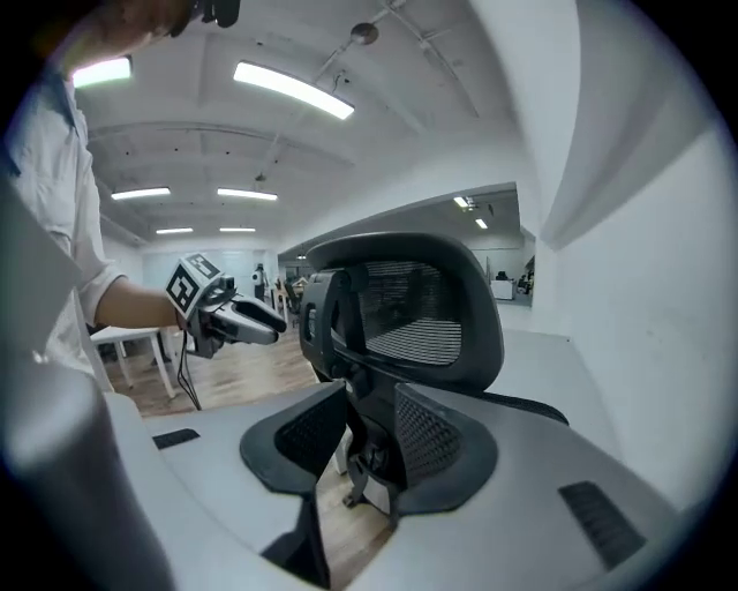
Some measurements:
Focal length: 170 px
Input: Tell me if the spot at (x=217, y=333) is farther away than the spot at (x=227, y=390). Write 1 for yes and 0 for no.
Output: 0
Input: Tell me if the spot at (x=386, y=199) is farther away than the spot at (x=331, y=174). Write 1 for yes and 0 for no.
Output: 0
